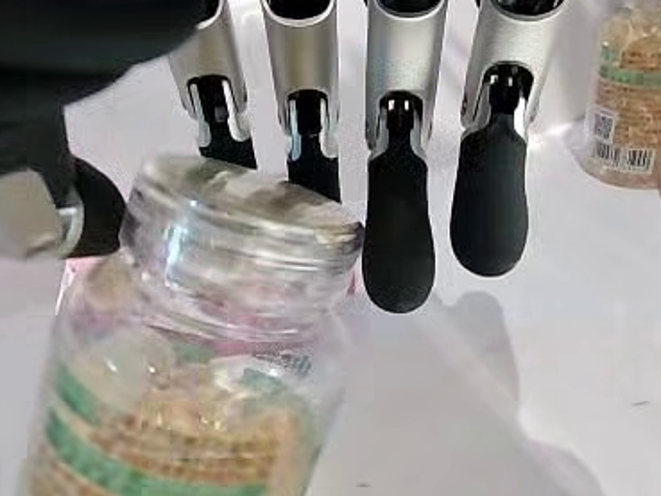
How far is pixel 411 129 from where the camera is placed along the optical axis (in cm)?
10.4

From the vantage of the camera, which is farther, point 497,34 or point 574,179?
point 574,179

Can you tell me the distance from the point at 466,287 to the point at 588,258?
49mm

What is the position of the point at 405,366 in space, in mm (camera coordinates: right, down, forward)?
(26, 42, 190)

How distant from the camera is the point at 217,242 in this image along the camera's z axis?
0.077 metres

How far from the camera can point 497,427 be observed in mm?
164

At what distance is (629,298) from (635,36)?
112 mm

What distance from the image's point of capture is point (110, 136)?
8.99 inches

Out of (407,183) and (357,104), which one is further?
(357,104)

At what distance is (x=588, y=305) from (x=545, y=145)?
4.48 inches

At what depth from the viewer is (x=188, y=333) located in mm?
78

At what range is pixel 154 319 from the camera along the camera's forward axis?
7.8 centimetres

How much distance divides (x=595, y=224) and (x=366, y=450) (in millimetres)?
137

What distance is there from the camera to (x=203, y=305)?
78 millimetres

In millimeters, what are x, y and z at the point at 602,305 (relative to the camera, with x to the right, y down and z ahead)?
(97, 21, 191)

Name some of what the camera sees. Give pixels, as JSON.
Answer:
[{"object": "clear pill bottle", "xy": [185, 436]}]

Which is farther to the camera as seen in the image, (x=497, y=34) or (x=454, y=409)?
(x=454, y=409)

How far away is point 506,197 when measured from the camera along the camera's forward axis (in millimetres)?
94
